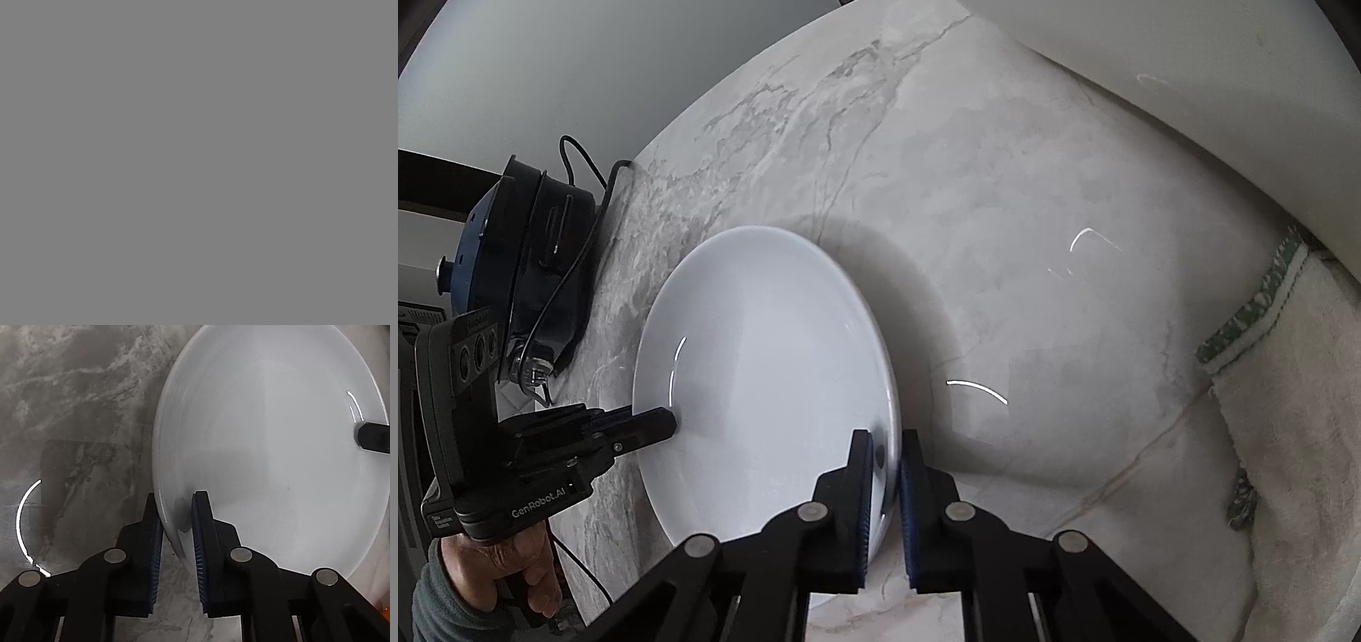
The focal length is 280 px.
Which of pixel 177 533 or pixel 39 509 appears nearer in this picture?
pixel 177 533

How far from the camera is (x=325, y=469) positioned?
175mm

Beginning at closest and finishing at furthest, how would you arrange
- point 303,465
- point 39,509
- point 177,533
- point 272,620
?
1. point 272,620
2. point 177,533
3. point 39,509
4. point 303,465

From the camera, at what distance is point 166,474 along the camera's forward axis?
12.1 centimetres

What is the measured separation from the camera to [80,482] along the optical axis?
14.8 centimetres

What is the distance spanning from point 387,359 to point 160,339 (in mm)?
278

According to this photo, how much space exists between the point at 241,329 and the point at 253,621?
0.137 meters

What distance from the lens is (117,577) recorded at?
0.076 m

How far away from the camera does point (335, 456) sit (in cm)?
17.7

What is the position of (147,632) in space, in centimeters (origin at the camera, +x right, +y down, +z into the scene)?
(-3.0, 10.4, 17.1)

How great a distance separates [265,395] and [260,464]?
4.1cm

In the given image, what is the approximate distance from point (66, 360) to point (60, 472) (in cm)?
6.7

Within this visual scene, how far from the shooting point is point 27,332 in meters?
0.129

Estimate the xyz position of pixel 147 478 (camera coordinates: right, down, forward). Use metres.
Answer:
(-0.027, -0.003, 0.162)

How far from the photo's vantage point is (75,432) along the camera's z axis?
0.145 meters

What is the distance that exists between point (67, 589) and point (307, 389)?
0.173 m

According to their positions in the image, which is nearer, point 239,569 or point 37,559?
point 239,569

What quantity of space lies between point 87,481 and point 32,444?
0.127 feet

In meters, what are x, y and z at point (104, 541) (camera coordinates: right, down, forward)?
(-0.052, 0.035, 0.155)

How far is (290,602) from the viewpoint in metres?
0.072

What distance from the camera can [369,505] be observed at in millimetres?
178

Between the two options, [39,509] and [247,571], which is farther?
[39,509]

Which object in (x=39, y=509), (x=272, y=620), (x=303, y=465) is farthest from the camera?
(x=303, y=465)
